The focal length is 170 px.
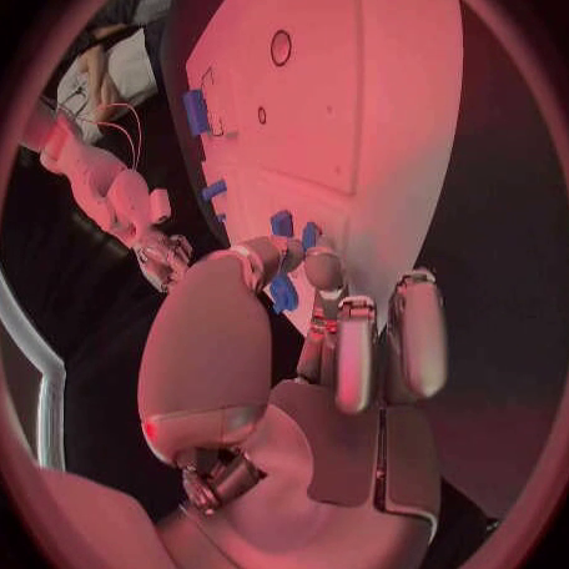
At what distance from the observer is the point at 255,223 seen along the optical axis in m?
0.23

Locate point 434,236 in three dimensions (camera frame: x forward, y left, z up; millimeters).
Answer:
(70, -86, 22)

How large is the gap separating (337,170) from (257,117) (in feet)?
0.30

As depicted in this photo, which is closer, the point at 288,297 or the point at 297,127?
the point at 297,127

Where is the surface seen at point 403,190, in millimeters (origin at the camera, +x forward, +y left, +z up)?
(74, -67, 43)

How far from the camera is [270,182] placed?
0.529 ft

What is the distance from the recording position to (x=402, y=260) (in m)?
0.09

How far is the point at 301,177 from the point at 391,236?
7.9 cm

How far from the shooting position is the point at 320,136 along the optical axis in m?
0.09

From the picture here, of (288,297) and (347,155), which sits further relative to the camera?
(288,297)

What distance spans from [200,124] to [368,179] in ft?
0.84

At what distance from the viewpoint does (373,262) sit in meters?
0.11

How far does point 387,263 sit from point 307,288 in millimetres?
115

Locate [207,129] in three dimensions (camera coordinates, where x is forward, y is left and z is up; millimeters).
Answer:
(204, 122, 195)

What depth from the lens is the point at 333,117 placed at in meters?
0.08

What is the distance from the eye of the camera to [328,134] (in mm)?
86

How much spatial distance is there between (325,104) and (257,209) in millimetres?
143

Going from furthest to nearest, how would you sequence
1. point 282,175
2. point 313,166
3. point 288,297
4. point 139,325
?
point 139,325
point 288,297
point 282,175
point 313,166

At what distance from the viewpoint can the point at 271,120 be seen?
0.11 m

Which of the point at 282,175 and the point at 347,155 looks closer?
the point at 347,155

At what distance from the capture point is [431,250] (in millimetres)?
76

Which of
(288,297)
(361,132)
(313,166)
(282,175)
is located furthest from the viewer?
(288,297)

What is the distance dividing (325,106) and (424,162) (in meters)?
0.06
